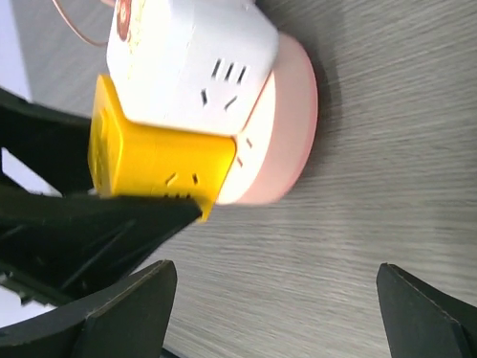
For the fingers to line up with the plug at pixel (x=156, y=159), the hand should shift 5.6 centimeters left.
The lateral move that lines the hand up with the socket at pixel (x=189, y=58) is 3.4 centimeters left.
